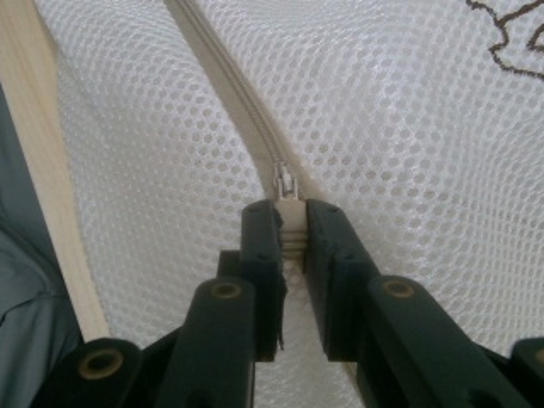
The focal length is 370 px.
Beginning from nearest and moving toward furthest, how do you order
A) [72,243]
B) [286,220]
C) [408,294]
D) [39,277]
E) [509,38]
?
[408,294] → [286,220] → [509,38] → [72,243] → [39,277]

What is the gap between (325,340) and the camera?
0.262ft

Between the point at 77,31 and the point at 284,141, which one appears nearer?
the point at 284,141

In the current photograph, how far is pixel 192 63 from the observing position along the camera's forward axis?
0.12 metres

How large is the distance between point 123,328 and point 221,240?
0.06 meters

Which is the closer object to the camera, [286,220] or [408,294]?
[408,294]

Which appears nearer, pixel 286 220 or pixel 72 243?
pixel 286 220

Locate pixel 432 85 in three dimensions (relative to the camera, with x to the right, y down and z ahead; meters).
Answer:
(0.055, -0.041, 0.129)

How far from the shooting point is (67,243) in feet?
0.54

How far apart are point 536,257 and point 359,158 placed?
0.09 metres

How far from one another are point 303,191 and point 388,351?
0.180 ft

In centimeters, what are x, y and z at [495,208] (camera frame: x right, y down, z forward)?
(8.2, 0.2, 13.8)

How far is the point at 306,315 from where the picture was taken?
0.334 ft

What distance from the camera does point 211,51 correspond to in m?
0.13

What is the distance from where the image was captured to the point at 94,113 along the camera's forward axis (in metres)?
0.13

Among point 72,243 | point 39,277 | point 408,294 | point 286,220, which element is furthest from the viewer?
point 39,277

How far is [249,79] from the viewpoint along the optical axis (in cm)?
12.2

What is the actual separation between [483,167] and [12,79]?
22.2cm

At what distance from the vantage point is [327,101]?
0.417 ft

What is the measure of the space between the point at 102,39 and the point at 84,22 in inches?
0.50

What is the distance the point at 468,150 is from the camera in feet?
0.43

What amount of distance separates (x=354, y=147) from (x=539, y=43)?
0.239ft

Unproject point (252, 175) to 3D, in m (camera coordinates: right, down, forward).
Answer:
(-0.006, -0.008, 0.103)
